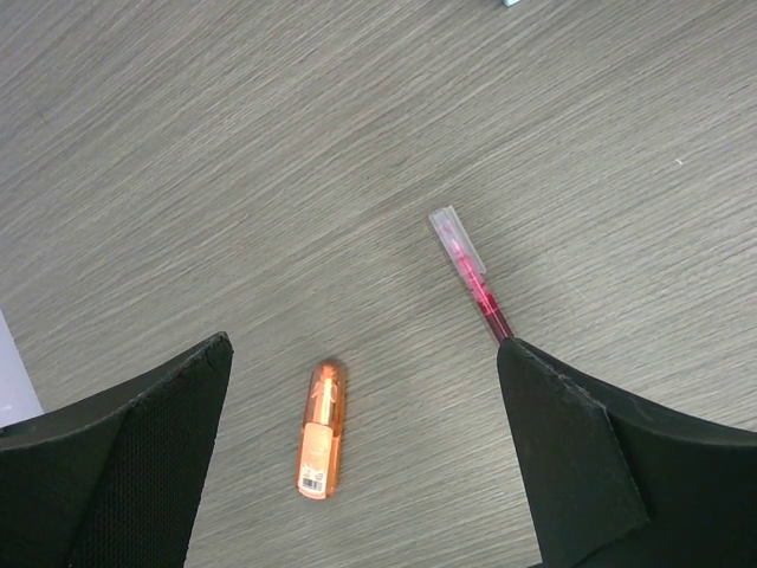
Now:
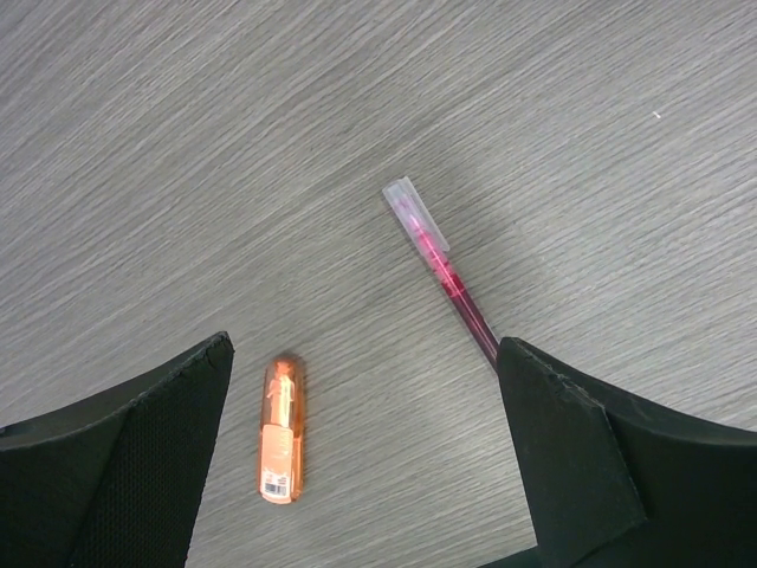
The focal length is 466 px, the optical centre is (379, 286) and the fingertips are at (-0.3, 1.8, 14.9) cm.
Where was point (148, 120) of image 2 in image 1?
[227, 146]
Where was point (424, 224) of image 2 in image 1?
[464, 248]
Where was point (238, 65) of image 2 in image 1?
[309, 104]
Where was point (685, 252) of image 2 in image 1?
[704, 286]
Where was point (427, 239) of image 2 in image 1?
[466, 262]
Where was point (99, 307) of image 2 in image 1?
[167, 307]
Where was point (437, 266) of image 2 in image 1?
[474, 286]
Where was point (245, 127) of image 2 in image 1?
[310, 156]
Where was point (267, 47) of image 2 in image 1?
[335, 90]
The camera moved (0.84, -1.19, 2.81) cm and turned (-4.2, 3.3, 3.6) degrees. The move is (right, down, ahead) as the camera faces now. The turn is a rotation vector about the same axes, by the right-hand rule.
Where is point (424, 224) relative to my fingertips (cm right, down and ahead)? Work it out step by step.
Match in image 1: (464, 248)
Lens distortion: small
Without the rotation = (464, 248) rotated by (4.2, -3.3, -3.6) degrees = (434, 209)
Parallax in y = 209 − 224 = -15 px
Pixels from centre = 209 − 286 = -77 px
Depth = (focal length × move down − pixels from centre × move ahead) / parallax = (466 × (-1.19) − (-77) × 2.81) / (-15) = (-554.54 − (-216.37)) / (-15) = -338.17 / (-15) = 22.5 cm
Right of the camera = (x − centre x) × depth / focal length = (424 − 379) × 22.5 / 466 = 2.2 cm
Down from the camera = (y − centre y) × depth / focal length = (224 − 286) × 22.5 / 466 = -3.0 cm
From the fingertips = (right, down, depth) − fingertips = (2.2, -3.0, 22.5) − (-0.3, 1.8, 14.9) = (2.5, -4.8, 7.6) cm
Would closing now pinch that exact spot? no
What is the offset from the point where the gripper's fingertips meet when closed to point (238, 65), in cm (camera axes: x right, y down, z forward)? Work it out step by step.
Match in image 1: (309, 104)
Lens distortion: small
Without the rotation = (309, 104) rotated by (4.2, -3.3, -3.6) degrees = (266, 67)
Parallax in x = 266 − 238 = 28 px
Pixels from centre = 266 − 379 = -113 px
Depth = (focal length × move right − pixels from centre × move ahead) / parallax = (466 × 0.84 − (-113) × 2.81) / 28 = (391.44 − (-317.53)) / 28 = 708.97 / 28 = 25.3 cm
Right of the camera ≈ -7.8 cm
Down from the camera ≈ -12.1 cm
From the fingertips = (right, down, depth) − fingertips = (-7.8, -12.1, 25.3) − (-0.3, 1.8, 14.9) = (-7.5, -13.9, 10.4) cm
Would closing now pinch that exact spot? no
